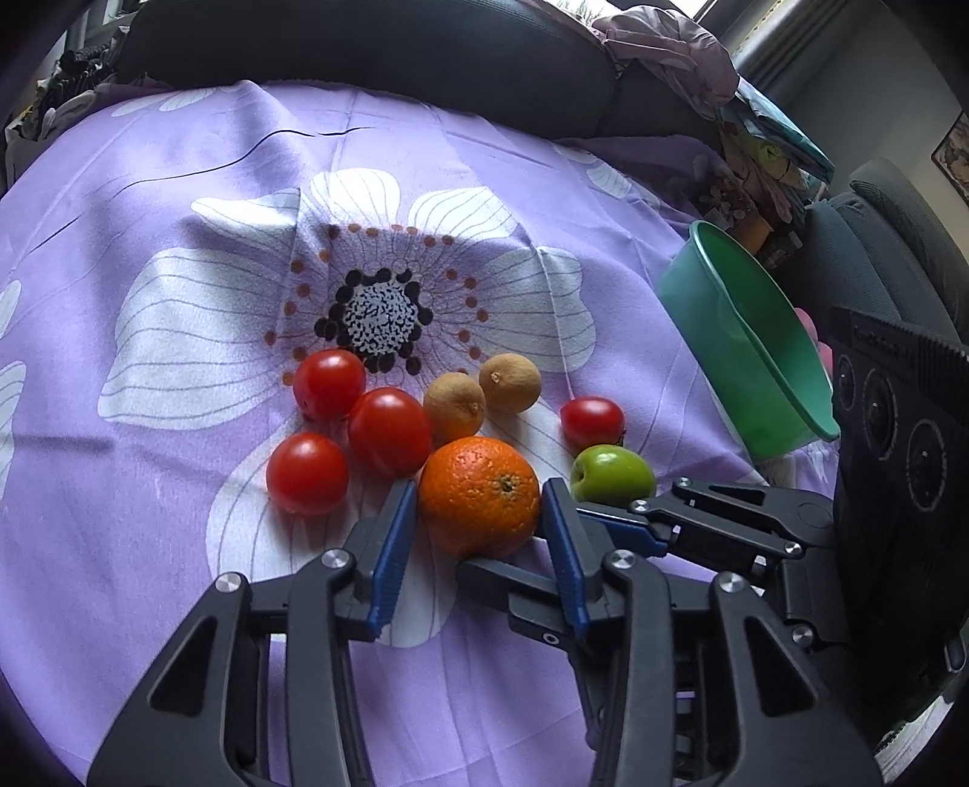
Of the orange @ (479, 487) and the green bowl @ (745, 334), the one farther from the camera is the green bowl.
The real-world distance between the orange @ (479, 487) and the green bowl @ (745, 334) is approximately 17 cm.
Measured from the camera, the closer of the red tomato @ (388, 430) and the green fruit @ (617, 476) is the red tomato.
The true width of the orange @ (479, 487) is 4 cm.
